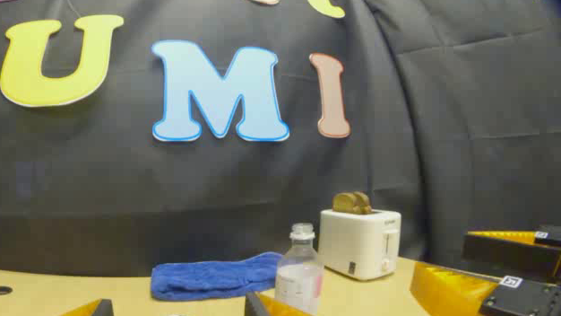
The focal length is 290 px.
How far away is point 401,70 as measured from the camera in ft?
3.662

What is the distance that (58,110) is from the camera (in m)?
0.530

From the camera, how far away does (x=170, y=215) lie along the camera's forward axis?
64.0 cm

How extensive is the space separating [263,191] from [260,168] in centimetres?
7.0

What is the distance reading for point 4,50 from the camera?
1.490ft

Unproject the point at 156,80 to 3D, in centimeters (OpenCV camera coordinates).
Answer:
(-30.6, -23.5, 66.5)

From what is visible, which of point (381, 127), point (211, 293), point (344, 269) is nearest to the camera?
point (211, 293)

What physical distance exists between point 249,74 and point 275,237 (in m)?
0.522

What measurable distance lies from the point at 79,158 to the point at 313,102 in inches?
27.17

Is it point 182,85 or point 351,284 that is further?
point 182,85

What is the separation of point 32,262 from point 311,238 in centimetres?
65.4

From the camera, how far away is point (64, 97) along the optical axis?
1.747 feet

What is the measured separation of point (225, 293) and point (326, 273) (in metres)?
0.295

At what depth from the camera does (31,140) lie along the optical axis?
1.593ft

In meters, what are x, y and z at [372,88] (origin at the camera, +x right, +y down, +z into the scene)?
(0.368, -0.290, 1.032)

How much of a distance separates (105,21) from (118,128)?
37.6 centimetres

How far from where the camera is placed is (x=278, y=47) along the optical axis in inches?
34.23

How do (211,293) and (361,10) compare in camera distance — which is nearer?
(211,293)

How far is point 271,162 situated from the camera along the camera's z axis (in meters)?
0.782

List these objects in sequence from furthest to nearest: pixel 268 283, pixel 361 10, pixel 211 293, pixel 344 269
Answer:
1. pixel 361 10
2. pixel 344 269
3. pixel 268 283
4. pixel 211 293

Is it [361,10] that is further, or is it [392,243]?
[361,10]

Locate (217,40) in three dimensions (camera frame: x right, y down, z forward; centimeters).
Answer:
(-16.0, -39.6, 77.7)

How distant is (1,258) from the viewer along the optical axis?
409 mm
